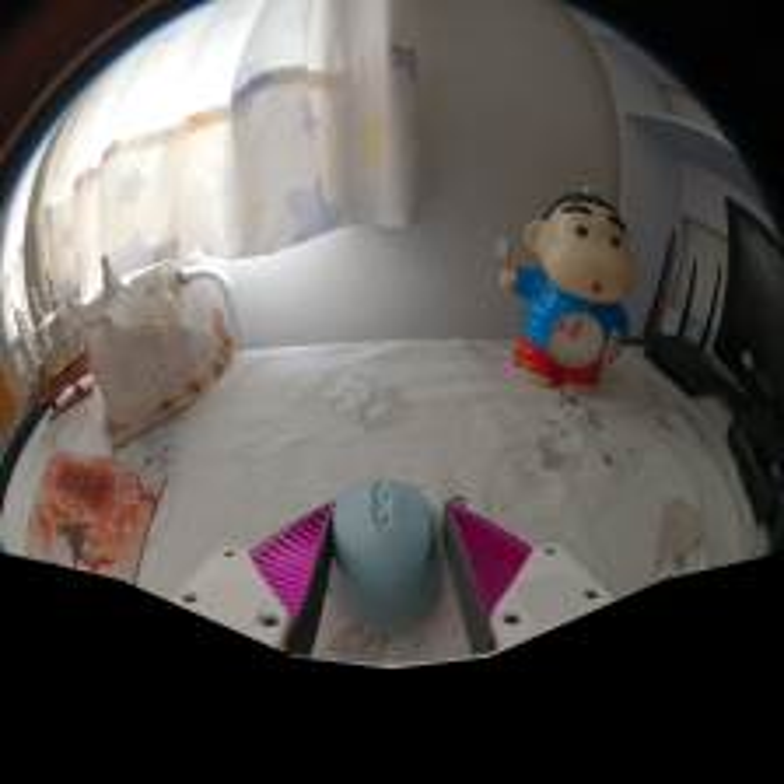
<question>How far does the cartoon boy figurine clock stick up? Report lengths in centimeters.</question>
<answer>20.1 cm</answer>
